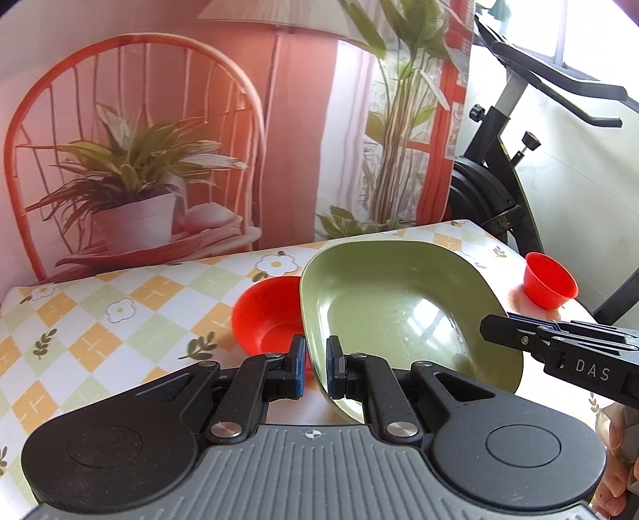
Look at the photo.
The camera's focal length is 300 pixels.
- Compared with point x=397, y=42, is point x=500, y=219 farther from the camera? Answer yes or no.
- Yes.
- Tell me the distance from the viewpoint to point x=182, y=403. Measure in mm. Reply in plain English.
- The distance from the camera to point x=182, y=403 is 67 mm.
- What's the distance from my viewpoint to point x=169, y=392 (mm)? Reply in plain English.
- By my estimate, point x=169, y=392 is 76 mm from the camera.
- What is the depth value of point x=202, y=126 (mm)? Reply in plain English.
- Point x=202, y=126 lies at roughly 385 mm from the camera.
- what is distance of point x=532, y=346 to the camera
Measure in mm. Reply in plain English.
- Point x=532, y=346 sits 145 mm from the camera.
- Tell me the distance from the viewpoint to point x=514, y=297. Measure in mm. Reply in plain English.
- Along the camera's viewing axis, point x=514, y=297 is 414 mm out.
